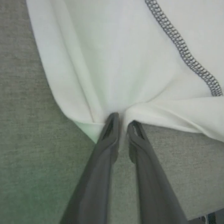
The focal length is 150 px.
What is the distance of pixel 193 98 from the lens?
0.129m

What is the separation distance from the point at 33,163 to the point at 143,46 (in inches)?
4.20

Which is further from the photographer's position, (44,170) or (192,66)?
(192,66)

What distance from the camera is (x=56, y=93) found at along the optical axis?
9.5 cm

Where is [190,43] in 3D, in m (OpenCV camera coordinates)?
(0.064, -0.057, 0.121)

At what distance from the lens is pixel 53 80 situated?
9.4 cm

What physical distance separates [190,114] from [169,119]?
0.71 inches

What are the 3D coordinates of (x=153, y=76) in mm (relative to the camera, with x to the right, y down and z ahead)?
(31, -28, 116)

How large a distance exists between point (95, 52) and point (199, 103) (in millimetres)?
92

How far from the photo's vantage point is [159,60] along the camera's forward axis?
116 mm

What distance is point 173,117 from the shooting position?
121mm

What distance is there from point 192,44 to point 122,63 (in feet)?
0.213

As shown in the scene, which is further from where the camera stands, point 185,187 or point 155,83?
point 185,187

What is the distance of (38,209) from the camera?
0.101 meters

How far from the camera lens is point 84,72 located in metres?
0.100

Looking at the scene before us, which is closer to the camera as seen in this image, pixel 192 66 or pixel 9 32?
pixel 9 32

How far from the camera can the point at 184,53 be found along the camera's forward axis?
121 mm
